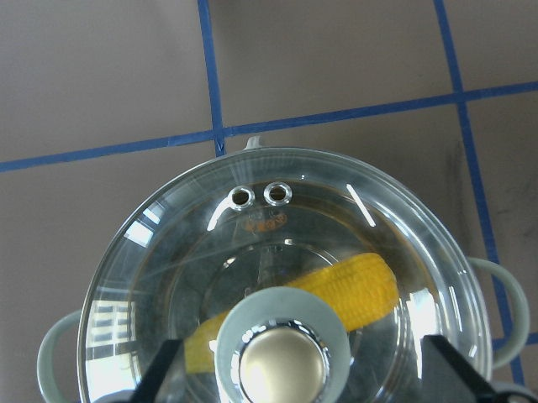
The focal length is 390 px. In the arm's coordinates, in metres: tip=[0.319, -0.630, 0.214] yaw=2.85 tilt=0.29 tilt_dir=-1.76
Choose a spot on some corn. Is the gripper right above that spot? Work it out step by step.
Corn: pixel (357, 287)
Spot straight below the gripper: (299, 340)
Error right in the image ≈ 0.045 m
Error up in the image ≈ 0.019 m
Image right, in the arm's axes = (cos(yaw), sin(yaw)) = (cos(2.85), sin(2.85)) = (-0.958, 0.287)
Image up, in the arm's axes = (-sin(yaw), cos(yaw)) = (-0.287, -0.958)
Move = error right × image right + error up × image up = 0.045 × (-0.958, 0.287) + 0.019 × (-0.287, -0.958) = (-0.049, -0.005) m
New position = tip + move = (0.319, -0.630) + (-0.049, -0.005) = (0.270, -0.635) m
Distance to move = √((-0.049)² + (-0.005)²) = 0.049 m
Lined up (within 0.02 m)? 0.049 ≥ 0.02, so no
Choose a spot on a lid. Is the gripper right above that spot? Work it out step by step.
Lid: pixel (176, 293)
Spot straight below the gripper: (299, 340)
Error right in the image ≈ -0.087 m
Error up in the image ≈ 0.017 m
Image right, in the arm's axes = (cos(yaw), sin(yaw)) = (cos(2.85), sin(2.85)) = (-0.958, 0.287)
Image up, in the arm's axes = (-sin(yaw), cos(yaw)) = (-0.287, -0.958)
Move = error right × image right + error up × image up = -0.087 × (-0.958, 0.287) + 0.017 × (-0.287, -0.958) = (0.078, -0.041) m
New position = tip + move = (0.319, -0.630) + (0.078, -0.041) = (0.397, -0.671) m
Distance to move = √(0.078² + (-0.041)²) = 0.088 m
Lined up (within 0.02 m)? 0.088 ≥ 0.02, so no
